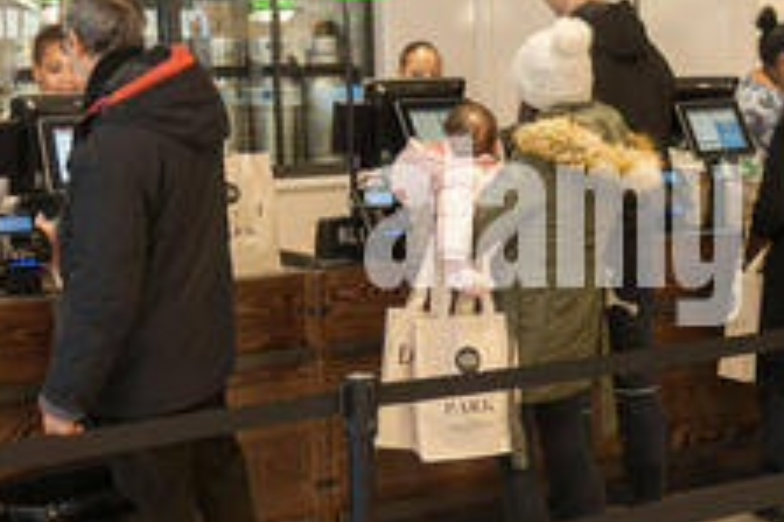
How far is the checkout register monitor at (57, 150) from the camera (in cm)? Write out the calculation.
Edges: (57, 120), (53, 189)
Real size: about 19.2 cm
Apparent size = sqrt((57 - 53)^2 + (189 - 120)^2) = 69 px
Focal length: about 1530 px
Distance = focal length * real size / apparent size = 1530 * 19.2 / 69 = 425.7 cm
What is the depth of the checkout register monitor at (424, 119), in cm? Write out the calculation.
Edges: (396, 105), (457, 105)
Real size: about 20.0 cm
Apparent size = 457 - 396 = 61 px
Distance = focal length * real size / apparent size = 1530 * 20.0 / 61 = 501.6 cm
